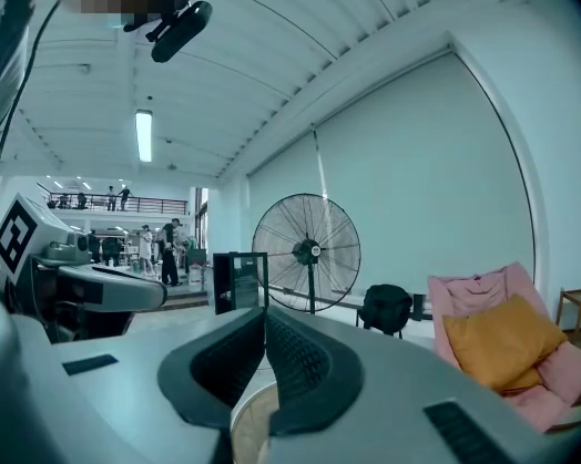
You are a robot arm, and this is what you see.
(1) Estimate, in the real 3D scene, the distance from the spot at 405,316 to the spot at 307,218.
Solution: 1.06 m
(2) What's the range from the camera to the spot at 153,161?
Solution: 2.54 m
(3) How far does the camera sit from the spot at 405,316?
Solution: 1.11 m
(4) Give an estimate of the distance between the spot at 400,150 and the spot at 256,112.
Solution: 1.86 m
